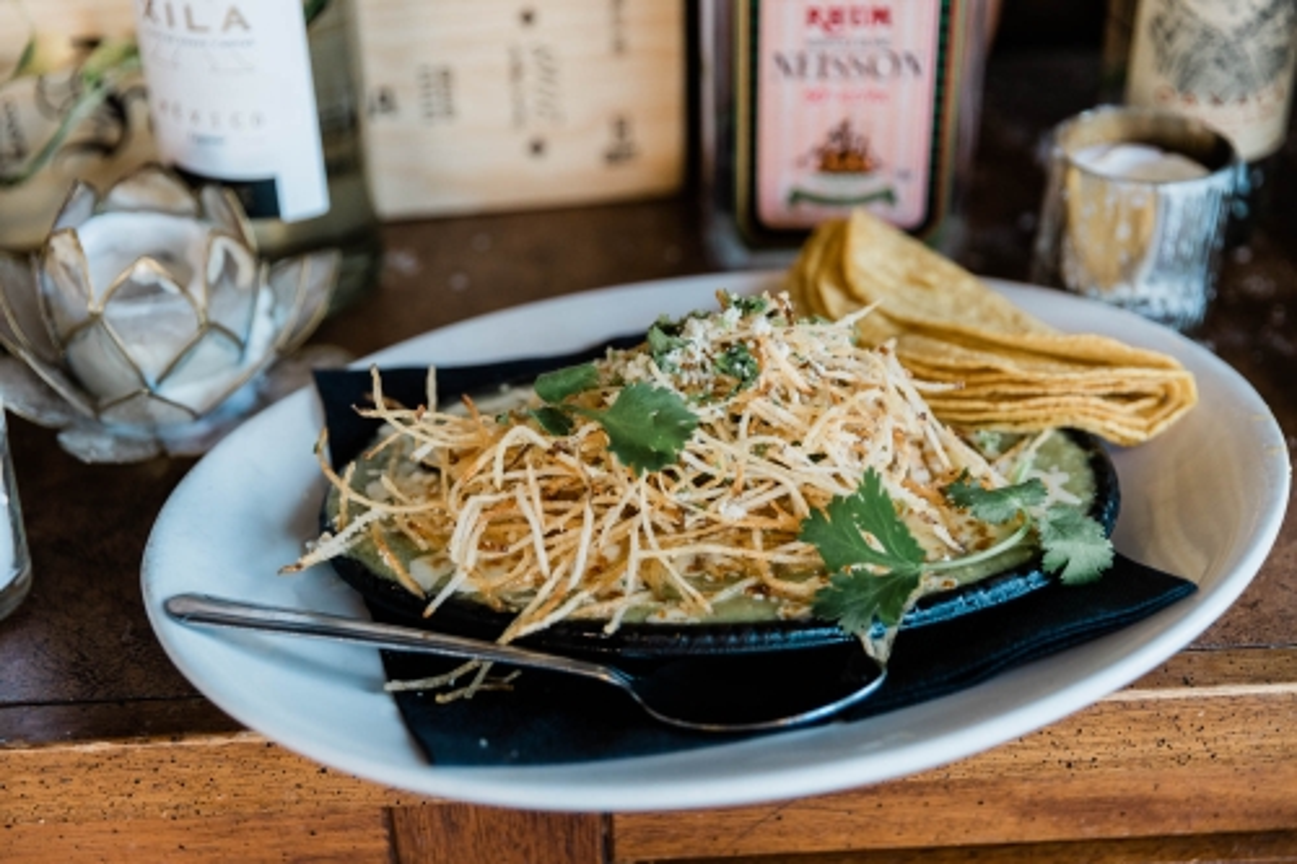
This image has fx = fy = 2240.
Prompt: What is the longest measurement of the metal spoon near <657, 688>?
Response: Approximately 183 mm

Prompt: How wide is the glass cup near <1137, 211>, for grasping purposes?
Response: Approximately 66 mm

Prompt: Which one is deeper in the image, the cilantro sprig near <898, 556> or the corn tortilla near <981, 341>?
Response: The corn tortilla

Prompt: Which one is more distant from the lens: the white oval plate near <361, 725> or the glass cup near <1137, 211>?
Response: The glass cup

